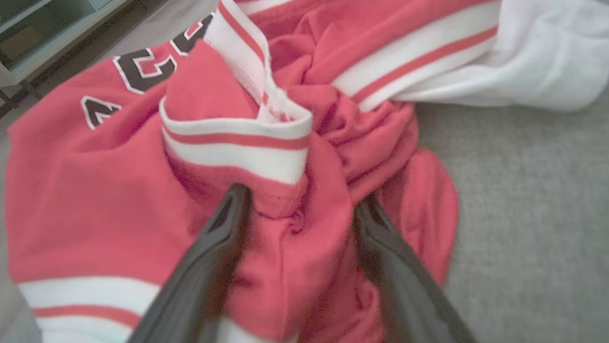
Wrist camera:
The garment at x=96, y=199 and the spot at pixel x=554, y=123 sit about six inches from each other.
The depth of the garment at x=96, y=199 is four inches.
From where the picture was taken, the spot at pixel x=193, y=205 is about four inches away.
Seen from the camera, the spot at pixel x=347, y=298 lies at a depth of three inches.
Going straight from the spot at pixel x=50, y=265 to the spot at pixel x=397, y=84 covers five inches.
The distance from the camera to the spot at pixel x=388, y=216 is three inches.
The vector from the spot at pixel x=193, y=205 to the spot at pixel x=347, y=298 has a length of two inches.
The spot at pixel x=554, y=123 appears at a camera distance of four inches.
